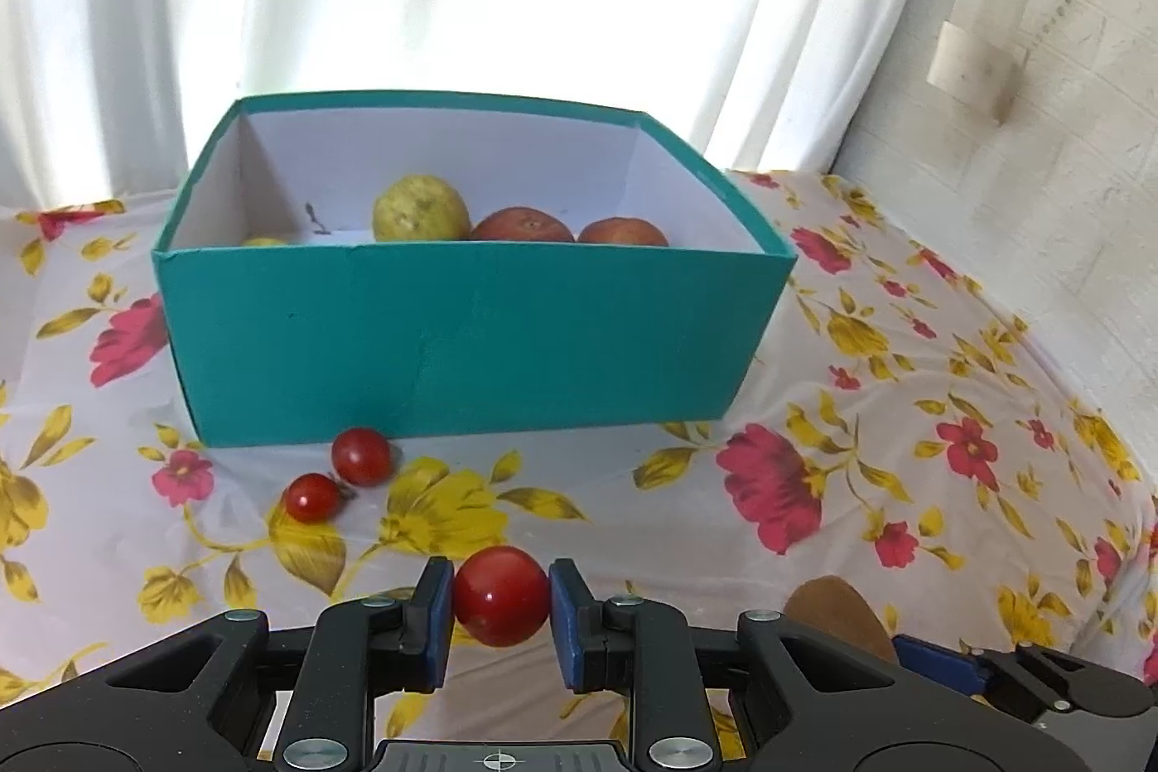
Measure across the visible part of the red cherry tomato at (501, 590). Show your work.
True span ≈ 2.2 cm
Edges: (501, 546), (501, 646)
Span in the image = 646 − 546 = 100 px
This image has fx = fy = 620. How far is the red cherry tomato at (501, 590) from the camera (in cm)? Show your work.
Depth = focal length × true span ÷ span in the image = 620 × 2.2 ÷ 100 = 13.6 cm
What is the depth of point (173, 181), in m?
0.443
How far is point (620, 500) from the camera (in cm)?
29.4
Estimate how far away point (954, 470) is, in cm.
34.1
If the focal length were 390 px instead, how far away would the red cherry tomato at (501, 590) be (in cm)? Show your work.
Depth = focal length × true span ÷ span in the image = 390 × 2.2 ÷ 100 = 8.6 cm
